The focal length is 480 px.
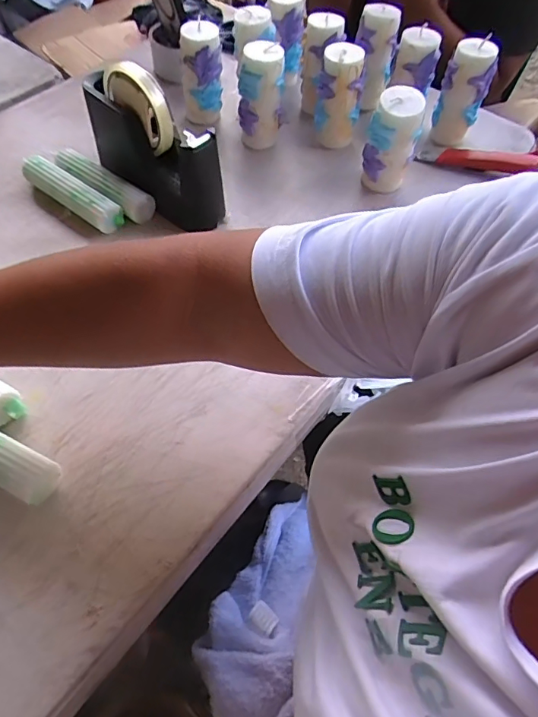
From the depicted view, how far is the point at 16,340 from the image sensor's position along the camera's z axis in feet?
1.035

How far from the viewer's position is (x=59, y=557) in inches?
13.88

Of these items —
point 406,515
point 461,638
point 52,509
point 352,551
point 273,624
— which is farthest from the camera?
point 273,624

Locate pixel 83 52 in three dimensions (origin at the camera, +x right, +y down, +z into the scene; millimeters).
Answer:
(-315, -519, 823)

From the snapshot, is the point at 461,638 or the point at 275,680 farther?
the point at 275,680

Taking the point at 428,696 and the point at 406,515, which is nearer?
the point at 428,696

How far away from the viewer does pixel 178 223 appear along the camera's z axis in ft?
1.817

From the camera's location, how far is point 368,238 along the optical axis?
250 mm

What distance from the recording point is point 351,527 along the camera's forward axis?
0.894ft

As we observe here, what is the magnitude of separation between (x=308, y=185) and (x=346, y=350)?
39.3 cm

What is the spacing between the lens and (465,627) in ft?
0.639

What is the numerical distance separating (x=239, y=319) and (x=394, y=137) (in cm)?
34.0

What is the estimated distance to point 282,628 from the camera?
1.457ft

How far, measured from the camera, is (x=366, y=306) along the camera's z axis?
24.2 centimetres

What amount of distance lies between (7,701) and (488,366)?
351 mm

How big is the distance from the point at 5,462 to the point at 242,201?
36.9 centimetres

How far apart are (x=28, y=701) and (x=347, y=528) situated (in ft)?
0.771

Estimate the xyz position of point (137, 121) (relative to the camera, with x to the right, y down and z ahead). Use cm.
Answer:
(-13.8, -24.8, 50.6)

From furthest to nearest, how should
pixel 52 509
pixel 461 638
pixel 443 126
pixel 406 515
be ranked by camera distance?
pixel 443 126
pixel 52 509
pixel 406 515
pixel 461 638

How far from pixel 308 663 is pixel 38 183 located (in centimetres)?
55.2

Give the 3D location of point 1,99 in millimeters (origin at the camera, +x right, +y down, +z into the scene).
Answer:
(-377, -366, 684)

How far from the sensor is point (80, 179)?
1.821ft

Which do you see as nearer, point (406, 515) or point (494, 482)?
point (494, 482)
